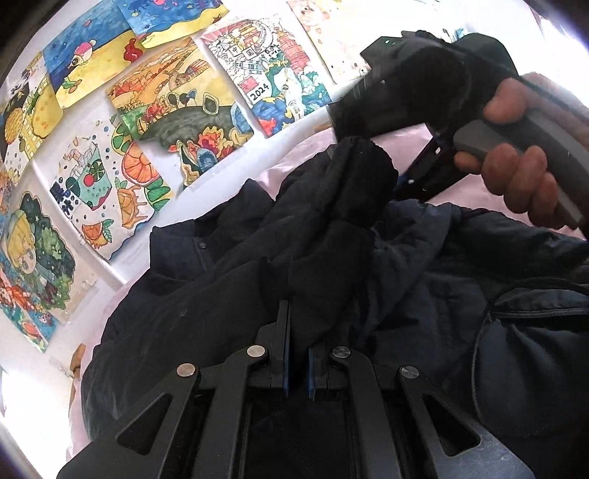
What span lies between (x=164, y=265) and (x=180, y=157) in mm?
304

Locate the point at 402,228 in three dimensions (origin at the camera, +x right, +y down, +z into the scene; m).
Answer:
(0.097, -0.017, 0.189)

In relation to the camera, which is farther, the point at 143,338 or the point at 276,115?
the point at 276,115

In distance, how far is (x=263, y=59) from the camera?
46.3 cm

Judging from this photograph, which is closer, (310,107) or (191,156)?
(191,156)

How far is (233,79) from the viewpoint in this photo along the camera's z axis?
1.471ft

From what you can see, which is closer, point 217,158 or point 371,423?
point 371,423

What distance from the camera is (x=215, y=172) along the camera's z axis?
51.4 cm

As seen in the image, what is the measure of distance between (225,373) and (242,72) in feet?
2.12

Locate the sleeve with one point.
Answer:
[352,206]

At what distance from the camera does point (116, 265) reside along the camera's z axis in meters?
0.43

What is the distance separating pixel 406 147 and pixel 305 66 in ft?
1.62

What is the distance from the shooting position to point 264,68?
0.48m

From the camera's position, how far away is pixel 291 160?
1.492 feet

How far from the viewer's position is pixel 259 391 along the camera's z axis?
2.59 inches

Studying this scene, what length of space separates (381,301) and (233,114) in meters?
0.55

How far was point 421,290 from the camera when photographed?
0.495 ft

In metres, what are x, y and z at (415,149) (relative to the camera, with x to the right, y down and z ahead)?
(0.172, -0.141, 0.270)
